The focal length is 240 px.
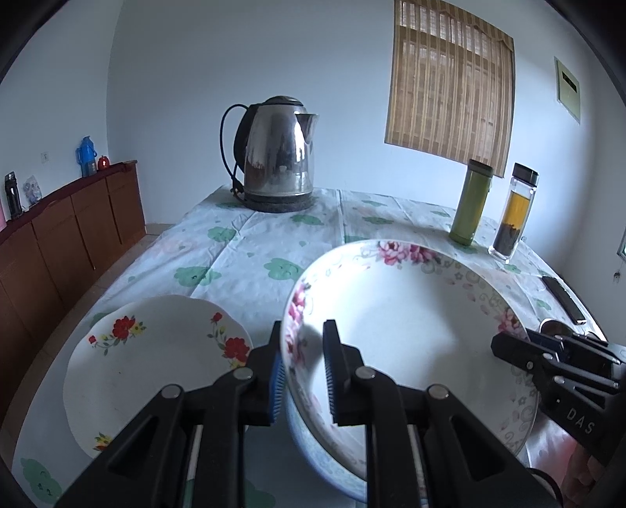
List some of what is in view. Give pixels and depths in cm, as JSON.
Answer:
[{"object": "big floral bowl", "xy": [411, 332], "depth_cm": 15.1}, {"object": "flat red-flowered plate", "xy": [157, 364], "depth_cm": 17.2}]

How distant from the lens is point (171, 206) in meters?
1.92

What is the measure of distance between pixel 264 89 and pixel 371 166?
98.5 centimetres

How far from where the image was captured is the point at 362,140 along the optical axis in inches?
59.95

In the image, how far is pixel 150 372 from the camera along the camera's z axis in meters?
0.16

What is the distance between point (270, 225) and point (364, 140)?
1.46 metres

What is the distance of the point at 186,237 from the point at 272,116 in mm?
290

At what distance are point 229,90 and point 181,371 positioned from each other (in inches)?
74.08

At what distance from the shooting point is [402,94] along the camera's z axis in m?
1.31

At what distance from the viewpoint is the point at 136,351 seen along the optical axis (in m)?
0.17

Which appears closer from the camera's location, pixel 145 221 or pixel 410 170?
pixel 410 170

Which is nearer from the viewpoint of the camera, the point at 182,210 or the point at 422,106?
the point at 422,106

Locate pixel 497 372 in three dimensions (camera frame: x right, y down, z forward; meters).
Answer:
(0.133, 0.073, 0.114)

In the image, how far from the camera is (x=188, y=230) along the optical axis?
1.297ft

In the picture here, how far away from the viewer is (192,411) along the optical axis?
61mm

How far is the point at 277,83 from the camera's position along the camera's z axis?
4.323 feet

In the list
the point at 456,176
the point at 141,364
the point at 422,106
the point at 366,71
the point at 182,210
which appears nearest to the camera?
the point at 141,364

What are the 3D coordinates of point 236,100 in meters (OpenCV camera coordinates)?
(-0.509, -1.228, 1.397)
